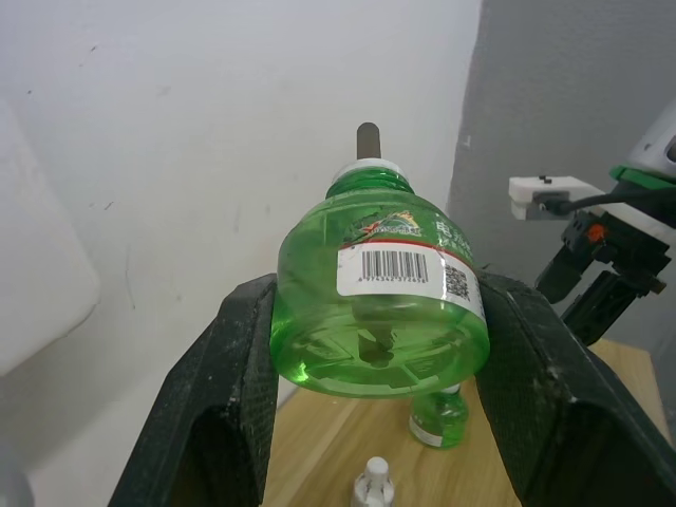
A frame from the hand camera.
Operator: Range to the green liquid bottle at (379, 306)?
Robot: From the viewpoint of this photo, the green liquid bottle at (379, 306) is 0.070 m away.
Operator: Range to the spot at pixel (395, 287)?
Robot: From the viewpoint of this photo, the spot at pixel (395, 287) is 0.070 m away.
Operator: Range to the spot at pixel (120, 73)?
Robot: From the viewpoint of this photo, the spot at pixel (120, 73) is 0.209 m away.
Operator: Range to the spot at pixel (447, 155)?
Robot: From the viewpoint of this photo, the spot at pixel (447, 155) is 0.640 m away.
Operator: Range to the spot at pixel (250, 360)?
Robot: From the viewpoint of this photo, the spot at pixel (250, 360) is 0.066 m away.
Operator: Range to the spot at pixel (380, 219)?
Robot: From the viewpoint of this photo, the spot at pixel (380, 219) is 0.081 m away.
